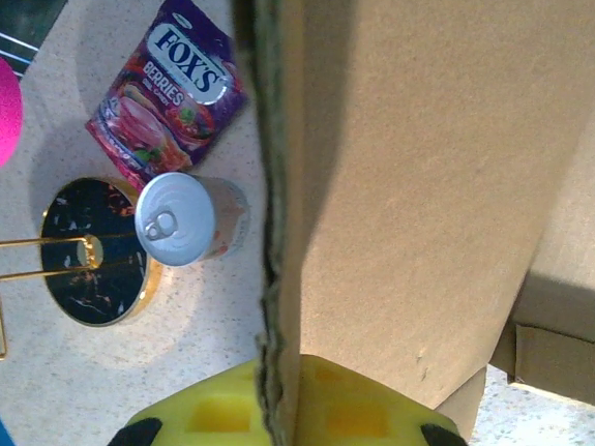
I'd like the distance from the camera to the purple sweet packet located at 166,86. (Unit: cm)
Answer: 34.5
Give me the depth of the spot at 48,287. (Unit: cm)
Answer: 42.5
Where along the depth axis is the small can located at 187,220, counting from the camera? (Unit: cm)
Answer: 31.3
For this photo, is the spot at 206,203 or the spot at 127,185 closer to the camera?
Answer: spot at 206,203
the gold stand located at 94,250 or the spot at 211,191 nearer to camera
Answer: spot at 211,191
